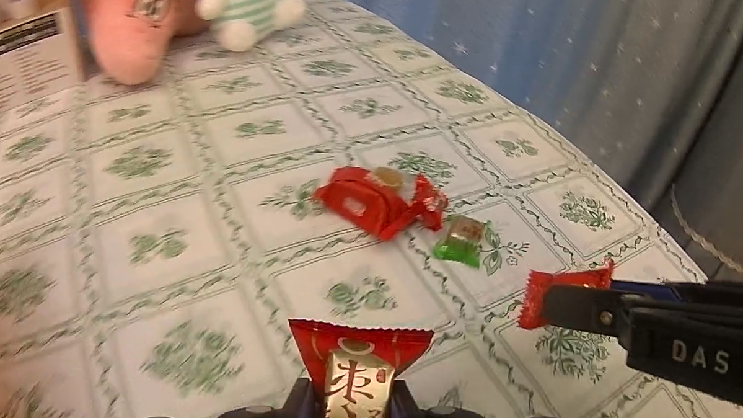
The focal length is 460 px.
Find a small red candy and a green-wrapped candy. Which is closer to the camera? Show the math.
Small red candy: at (535, 294), depth ≈ 22.0 cm
Green-wrapped candy: at (461, 239), depth ≈ 28.8 cm
Comparison: 22.0 < 28.8
Closer: small red candy
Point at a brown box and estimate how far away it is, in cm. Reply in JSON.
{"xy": [14, 41], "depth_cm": 33.2}
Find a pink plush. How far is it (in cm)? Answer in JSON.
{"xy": [129, 16], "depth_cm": 37.8}
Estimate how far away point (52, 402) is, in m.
0.206
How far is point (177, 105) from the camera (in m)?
0.379
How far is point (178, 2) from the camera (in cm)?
41.9
